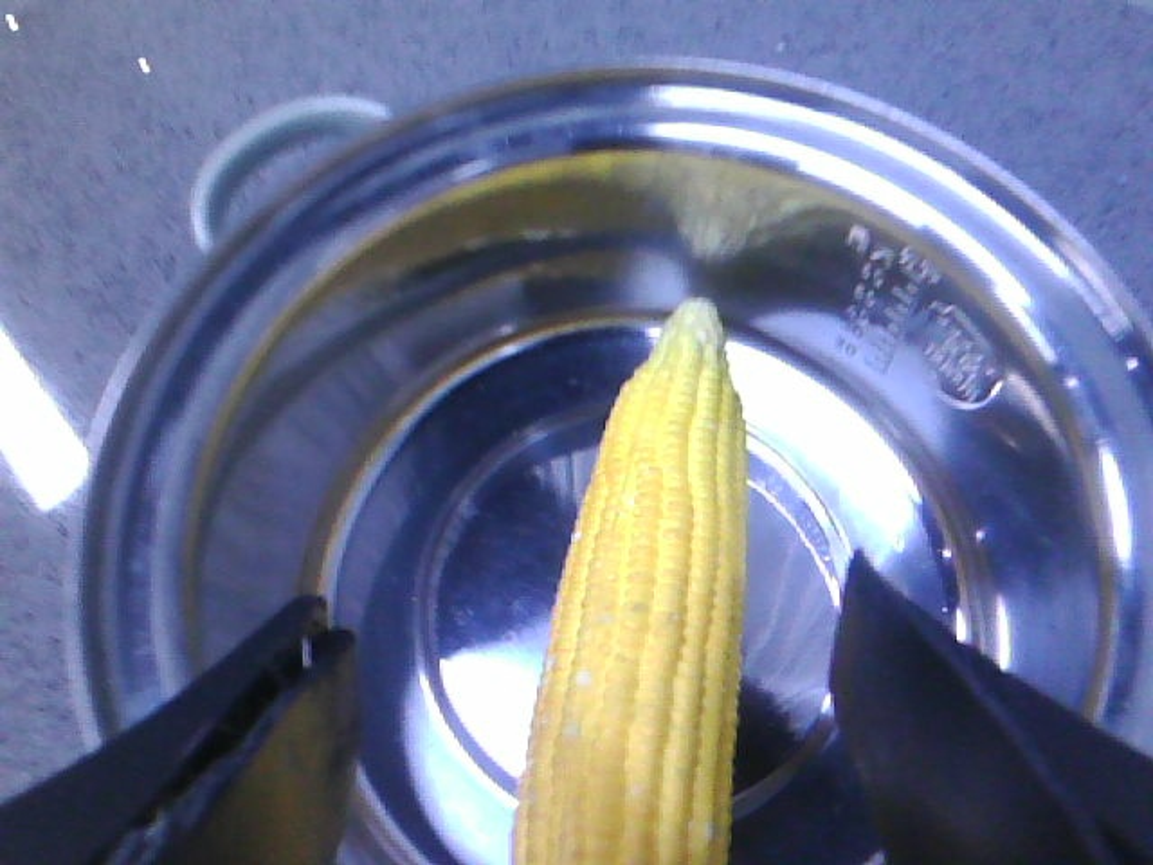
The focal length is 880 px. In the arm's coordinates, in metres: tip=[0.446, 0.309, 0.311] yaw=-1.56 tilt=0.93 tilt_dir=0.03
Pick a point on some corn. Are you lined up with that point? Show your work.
Corn: pixel (626, 783)
Going straight down, the gripper lands at: (606, 787)
Gap right in the picture ≈ 0.004 m
Gap up in the picture ≈ 0.000 m
Picture right, in the arm's axes = (cos(yaw), sin(yaw)) = (cos(-1.56), sin(-1.56)) = (0.011, -1.000)
Picture up, in the arm's axes = (-sin(yaw), cos(yaw)) = (1.000, 0.011)
Move = gap right · picture right + gap up · picture up = 0.004 · (0.011, -1.000) + 0.000 · (1.000, 0.011) = (0.000, -0.004) m
New position = tip + move = (0.446, 0.309) + (0.000, -0.004) = (0.446, 0.305) m
Distance to move = √(0.000² + (-0.004)²) = 0.004 m
Lined up (within 0.02 m)? 0.004 < 0.02, so yes
